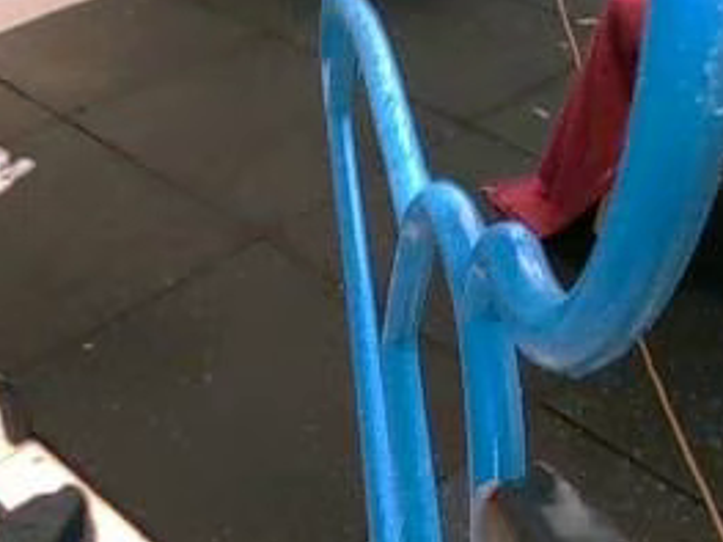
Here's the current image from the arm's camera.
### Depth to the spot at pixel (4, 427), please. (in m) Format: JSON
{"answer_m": 1.168}

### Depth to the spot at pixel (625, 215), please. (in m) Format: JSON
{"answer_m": 0.090}

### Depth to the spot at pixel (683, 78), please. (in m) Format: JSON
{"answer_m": 0.085}

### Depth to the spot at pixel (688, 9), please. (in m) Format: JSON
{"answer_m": 0.083}

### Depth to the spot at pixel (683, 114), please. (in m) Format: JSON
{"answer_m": 0.086}

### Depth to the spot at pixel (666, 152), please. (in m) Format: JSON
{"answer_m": 0.088}

